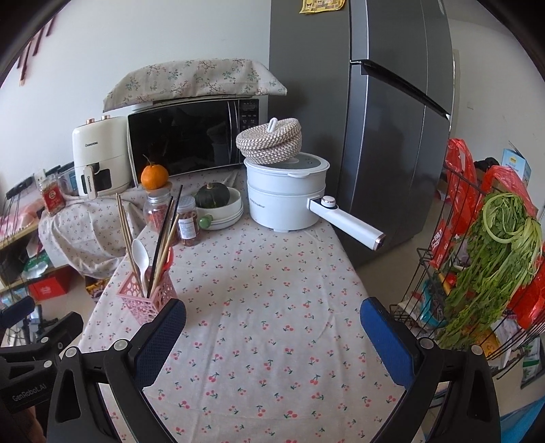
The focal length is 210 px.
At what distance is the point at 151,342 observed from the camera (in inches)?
2.76

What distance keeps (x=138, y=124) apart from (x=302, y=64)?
621mm

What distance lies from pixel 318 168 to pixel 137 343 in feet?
1.687

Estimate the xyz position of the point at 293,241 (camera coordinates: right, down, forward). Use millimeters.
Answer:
(51, 3, 551)

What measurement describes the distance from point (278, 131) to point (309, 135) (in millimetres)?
308

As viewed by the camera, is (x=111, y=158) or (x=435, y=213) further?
(x=435, y=213)

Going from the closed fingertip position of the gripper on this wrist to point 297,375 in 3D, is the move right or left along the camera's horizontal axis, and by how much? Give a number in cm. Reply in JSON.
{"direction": "right", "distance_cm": 3.3}

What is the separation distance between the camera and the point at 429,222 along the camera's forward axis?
4.426 feet

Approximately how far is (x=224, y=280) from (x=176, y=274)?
4.52 inches

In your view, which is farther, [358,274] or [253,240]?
[358,274]

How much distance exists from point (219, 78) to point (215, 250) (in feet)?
1.737

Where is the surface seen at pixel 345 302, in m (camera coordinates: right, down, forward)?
(0.140, 0.123, 0.383)

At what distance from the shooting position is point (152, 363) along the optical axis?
0.067 meters

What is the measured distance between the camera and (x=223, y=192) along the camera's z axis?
1.879 feet

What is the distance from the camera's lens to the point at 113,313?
32.3cm

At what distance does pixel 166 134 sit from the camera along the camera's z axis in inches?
21.15

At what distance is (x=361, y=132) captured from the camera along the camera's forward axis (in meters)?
0.502

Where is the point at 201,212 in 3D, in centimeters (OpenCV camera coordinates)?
(-18.9, -7.2, 52.2)

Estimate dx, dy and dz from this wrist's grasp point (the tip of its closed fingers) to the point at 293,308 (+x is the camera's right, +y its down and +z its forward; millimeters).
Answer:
(34, 91, 246)

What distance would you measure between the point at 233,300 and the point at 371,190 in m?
0.553

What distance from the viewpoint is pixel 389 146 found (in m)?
0.579

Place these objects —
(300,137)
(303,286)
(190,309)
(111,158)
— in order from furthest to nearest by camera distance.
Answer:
(111,158) → (300,137) → (303,286) → (190,309)

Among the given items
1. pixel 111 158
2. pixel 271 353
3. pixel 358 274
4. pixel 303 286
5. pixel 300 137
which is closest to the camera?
pixel 271 353

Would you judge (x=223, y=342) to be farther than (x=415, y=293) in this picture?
No

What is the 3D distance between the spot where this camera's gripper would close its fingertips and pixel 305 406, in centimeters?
21.7

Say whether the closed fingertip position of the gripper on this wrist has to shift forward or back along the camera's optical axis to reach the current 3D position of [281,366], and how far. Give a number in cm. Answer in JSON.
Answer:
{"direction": "forward", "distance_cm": 14.9}

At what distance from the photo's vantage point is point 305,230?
591 millimetres
